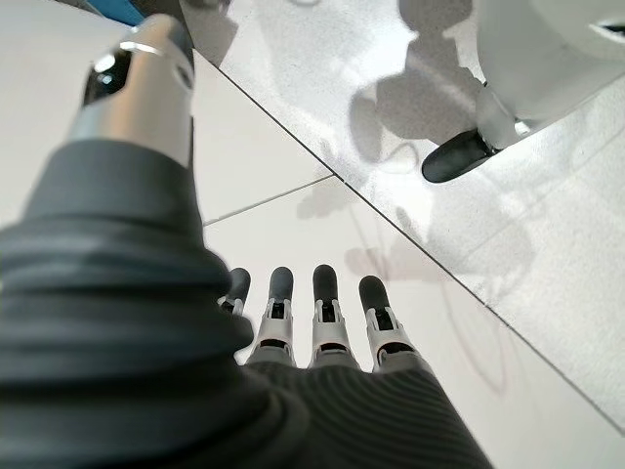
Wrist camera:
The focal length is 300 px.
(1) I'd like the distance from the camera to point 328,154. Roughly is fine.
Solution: 631 millimeters
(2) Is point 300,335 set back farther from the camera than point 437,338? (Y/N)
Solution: N
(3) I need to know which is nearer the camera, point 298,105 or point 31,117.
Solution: point 31,117
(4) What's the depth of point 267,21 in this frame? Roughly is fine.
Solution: 620 millimeters
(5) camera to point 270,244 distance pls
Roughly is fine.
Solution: 291 millimeters
